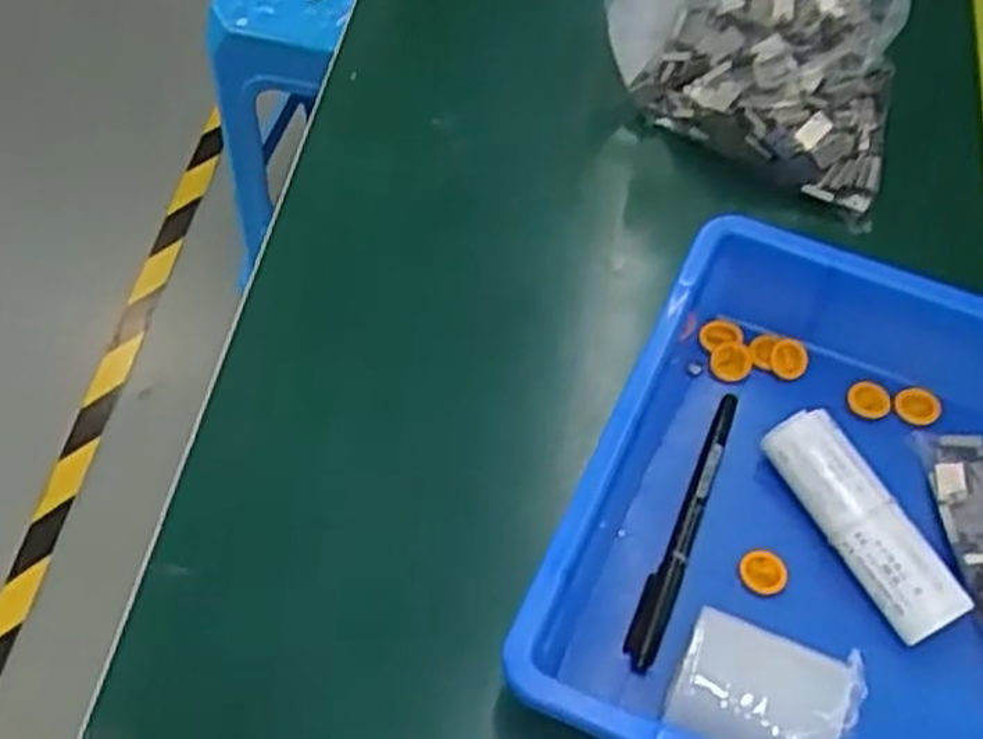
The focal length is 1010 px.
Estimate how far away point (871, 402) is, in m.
0.479
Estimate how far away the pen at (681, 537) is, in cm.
45.3
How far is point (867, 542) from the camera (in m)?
0.427
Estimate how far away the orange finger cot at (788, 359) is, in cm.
49.5
